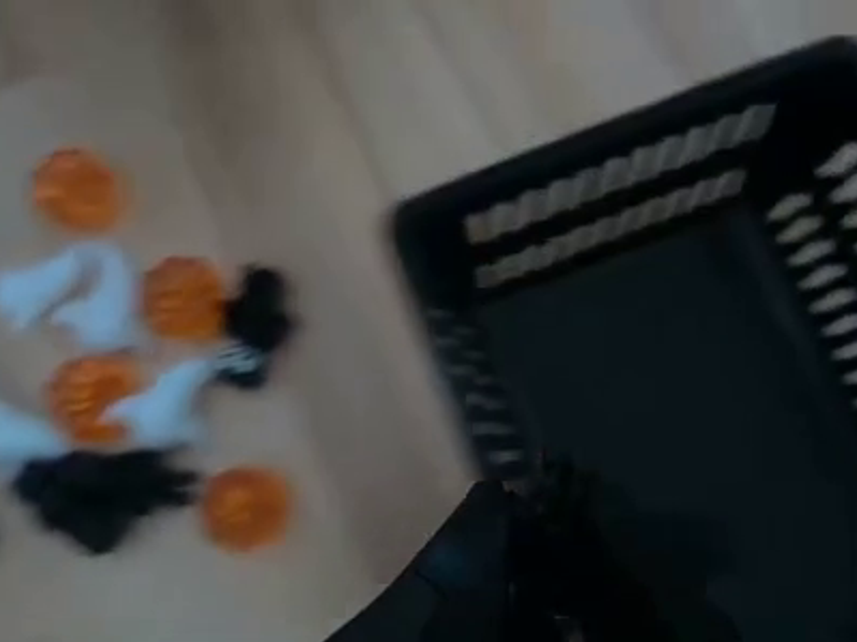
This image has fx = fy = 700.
Q1. In a left-to-right mirrored copy of this picture, which half holds the part of the basket at (x=712, y=321): right or left?
A1. left

Q2. Is the basket at (x=712, y=321) closer to the image's left edge than to its right edge?
A2. no

